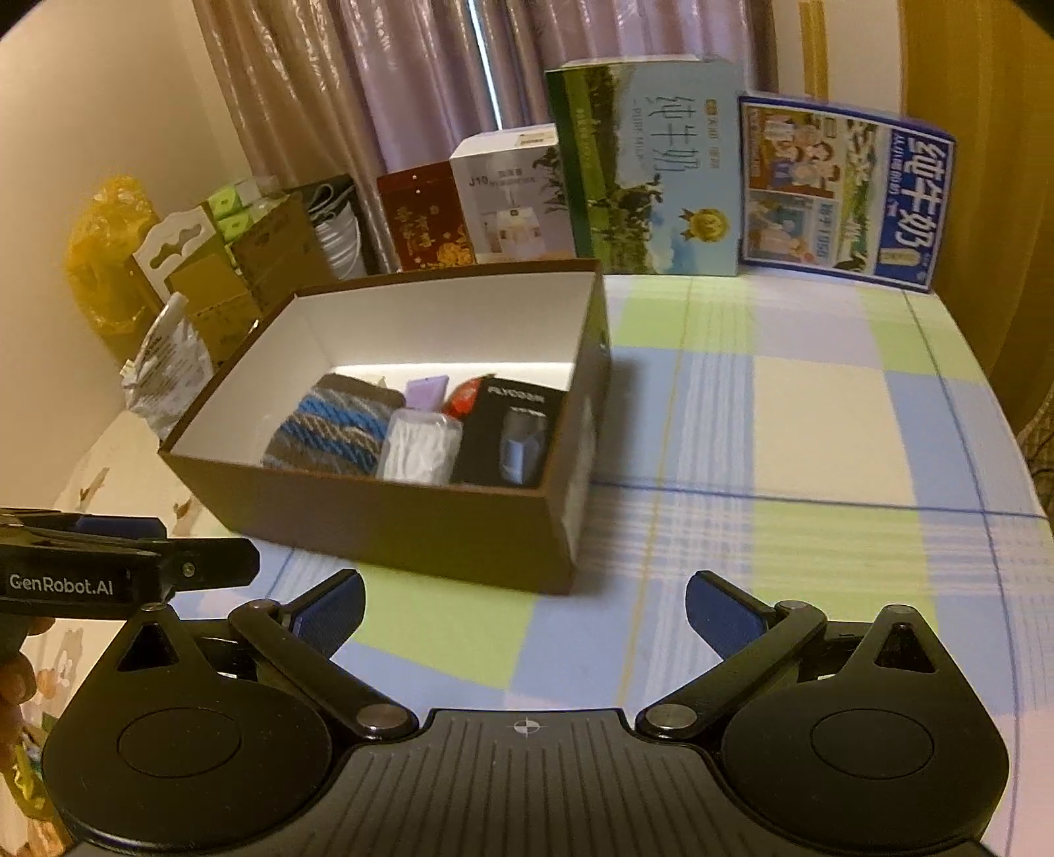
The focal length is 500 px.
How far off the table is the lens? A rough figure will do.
approx. 302 millimetres

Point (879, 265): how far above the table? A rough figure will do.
approx. 31 millimetres

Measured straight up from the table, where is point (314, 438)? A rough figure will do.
approx. 69 millimetres

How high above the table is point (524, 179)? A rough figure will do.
approx. 136 millimetres

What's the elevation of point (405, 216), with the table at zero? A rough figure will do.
approx. 109 millimetres

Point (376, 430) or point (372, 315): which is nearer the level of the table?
point (376, 430)

